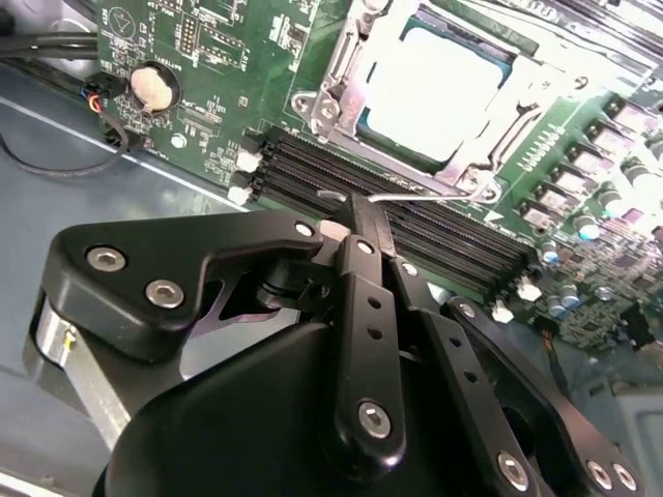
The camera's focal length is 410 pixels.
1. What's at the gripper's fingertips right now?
A thin bent metal lever
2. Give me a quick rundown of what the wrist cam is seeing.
A black gripper with visible screws reaches over a green circuit board mounted in a grey metal case. A shiny, overexposed processor sits in a metal frame near the top, with a row of long black memory slots beside it. There's also a round coin cell at the upper left and some cables along the left side.
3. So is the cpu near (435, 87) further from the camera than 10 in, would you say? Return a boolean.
False
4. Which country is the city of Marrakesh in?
Marrakesh is in Morocco.
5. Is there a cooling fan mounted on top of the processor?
No, the top of the processor is uncovered.
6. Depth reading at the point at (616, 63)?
Its depth is about 5.7 in.
